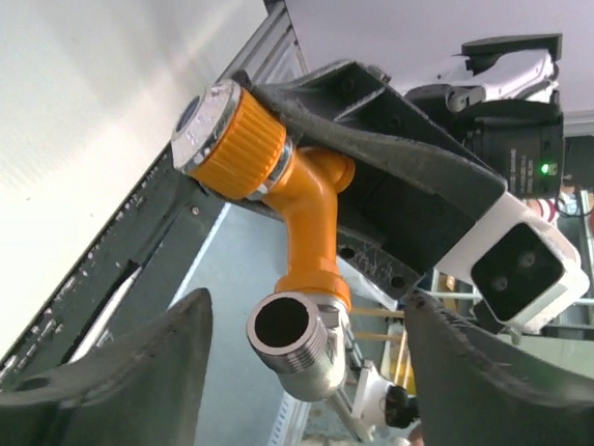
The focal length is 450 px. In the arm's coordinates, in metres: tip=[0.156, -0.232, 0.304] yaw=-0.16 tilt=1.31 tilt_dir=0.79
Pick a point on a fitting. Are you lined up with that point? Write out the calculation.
Fitting: pixel (293, 324)
Where the gripper would land if lowered vertically: (308, 296)
Gap right in the picture ≈ -0.014 m
Gap up in the picture ≈ -0.007 m
Picture right, in the arm's axes = (cos(yaw), sin(yaw)) = (cos(-0.16), sin(-0.16)) = (0.987, -0.159)
Picture up, in the arm's axes = (-sin(yaw), cos(yaw)) = (0.159, 0.987)
Move = gap right * picture right + gap up * picture up = -0.014 * (0.987, -0.159) + (-0.007) * (0.159, 0.987) = (-0.015, -0.005) m
Goal = tip + move = (0.156, -0.232) + (-0.015, -0.005) = (0.141, -0.237) m
Distance to move = sqrt((-0.015)^2 + (-0.005)^2) = 0.016 m
Lined up (within 0.02 m)? 0.016 < 0.02, so yes
